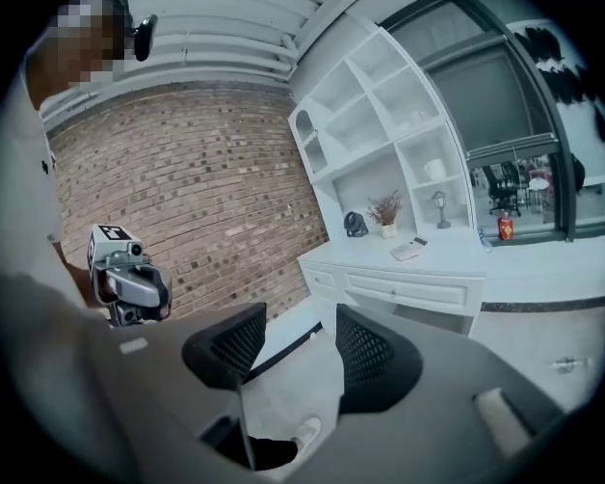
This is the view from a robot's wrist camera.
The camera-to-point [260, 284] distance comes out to 102.6 centimeters.
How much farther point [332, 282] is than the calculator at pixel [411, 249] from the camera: 30.0 centimeters.
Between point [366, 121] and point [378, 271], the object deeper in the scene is point [366, 121].
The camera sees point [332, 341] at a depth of 105.6 centimeters.
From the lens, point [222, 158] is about 88.3 centimeters away.
